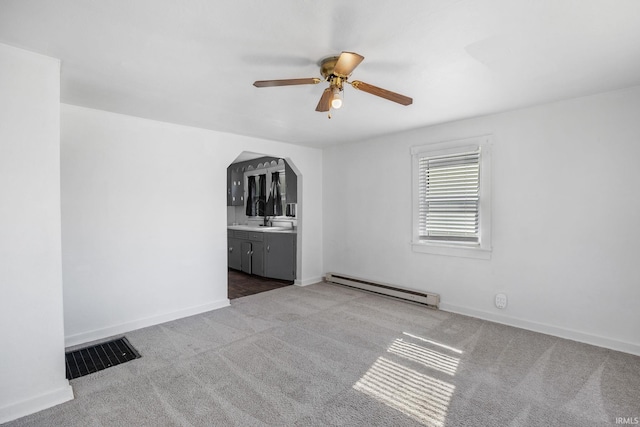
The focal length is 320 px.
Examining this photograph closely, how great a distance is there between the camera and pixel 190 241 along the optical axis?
12.9 feet

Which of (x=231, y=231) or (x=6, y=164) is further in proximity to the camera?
(x=231, y=231)

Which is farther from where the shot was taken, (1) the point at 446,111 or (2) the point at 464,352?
(1) the point at 446,111

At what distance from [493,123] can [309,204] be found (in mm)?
2888

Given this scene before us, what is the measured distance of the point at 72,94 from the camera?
2795 mm

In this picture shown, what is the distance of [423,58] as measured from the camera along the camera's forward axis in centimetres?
218

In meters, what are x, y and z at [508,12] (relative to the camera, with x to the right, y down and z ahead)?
(0.99, -1.06, 1.69)

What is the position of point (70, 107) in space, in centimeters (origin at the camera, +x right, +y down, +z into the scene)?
(-238, -101, 305)

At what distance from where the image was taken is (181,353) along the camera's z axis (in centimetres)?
284

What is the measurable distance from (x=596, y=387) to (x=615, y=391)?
10cm

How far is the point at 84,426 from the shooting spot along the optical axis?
6.26ft

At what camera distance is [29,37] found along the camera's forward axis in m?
1.91

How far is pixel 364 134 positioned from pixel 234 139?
177 cm

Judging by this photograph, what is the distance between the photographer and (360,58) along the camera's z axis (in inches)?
73.9

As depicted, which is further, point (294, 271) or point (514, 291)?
point (294, 271)

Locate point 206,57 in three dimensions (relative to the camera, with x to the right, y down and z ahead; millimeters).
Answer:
(-765, -1051, 2154)

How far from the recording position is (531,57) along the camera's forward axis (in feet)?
7.16

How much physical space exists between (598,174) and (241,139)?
398 centimetres

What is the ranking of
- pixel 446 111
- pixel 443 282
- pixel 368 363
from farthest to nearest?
pixel 443 282, pixel 446 111, pixel 368 363

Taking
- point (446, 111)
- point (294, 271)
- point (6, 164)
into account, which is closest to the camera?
point (6, 164)

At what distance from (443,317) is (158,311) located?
129 inches

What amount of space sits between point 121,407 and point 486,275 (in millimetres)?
3593

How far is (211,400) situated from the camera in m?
2.15
